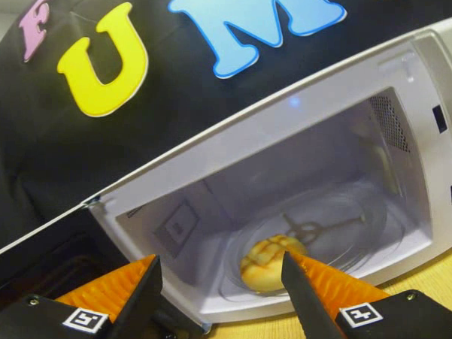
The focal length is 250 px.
Query: How long would a straight line from the spot at (172, 186) to the bun located at (265, 263) be?
Result: Around 12.5 centimeters.
Query: Which one's further back, the spot at (197, 328) or the spot at (108, 128)?
Result: The spot at (108, 128).
Query: Say which is nearer to the lens: the spot at (420, 256) or the spot at (120, 70).
Result: The spot at (420, 256).
Query: Please tell me the depth of the bun located at (265, 263) as seen from the camera.
Result: Around 22.1 centimeters.
Query: Which is farther out, the spot at (157, 142) or the spot at (172, 186)?
Result: The spot at (157, 142).
Query: Tell me the distance from the camera to the spot at (46, 75).
Result: Around 57.3 centimeters.
